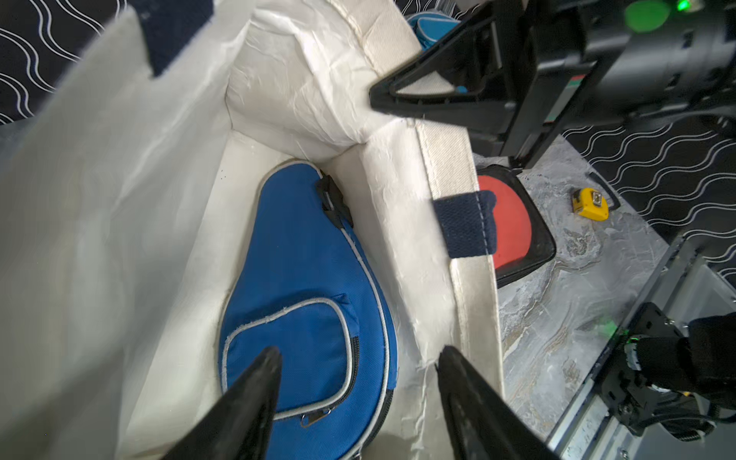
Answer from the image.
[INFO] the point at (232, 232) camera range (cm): 27.8
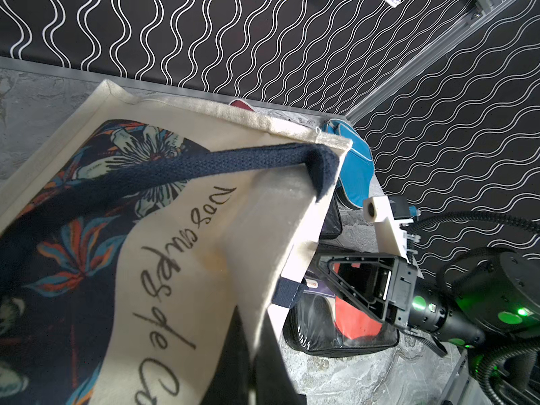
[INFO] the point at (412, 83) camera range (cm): 72.1
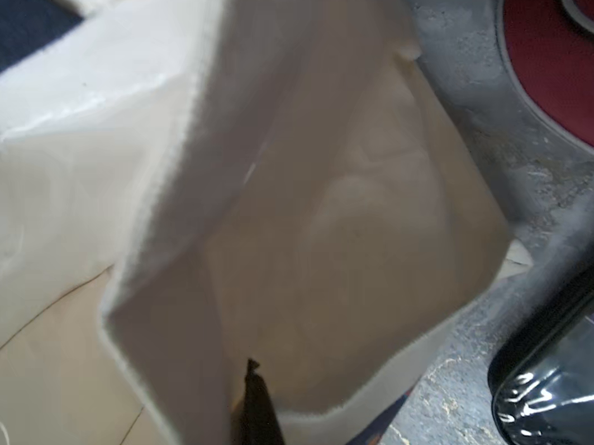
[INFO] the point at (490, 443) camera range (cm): 28.5
